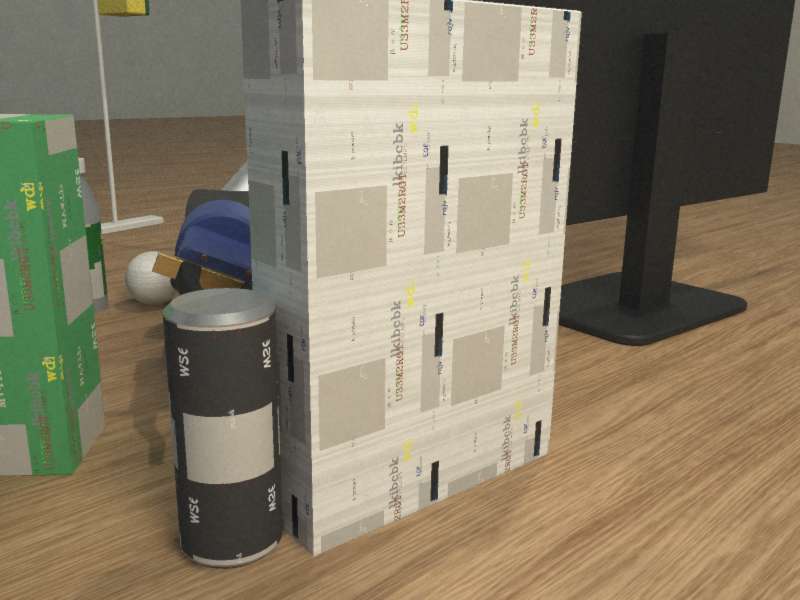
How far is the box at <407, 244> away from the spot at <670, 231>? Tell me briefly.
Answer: Around 49.5 cm, point to point.
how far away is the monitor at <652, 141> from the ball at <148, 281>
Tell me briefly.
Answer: Best guess: 52.3 cm.
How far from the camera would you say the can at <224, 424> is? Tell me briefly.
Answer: 36.2 cm or so.
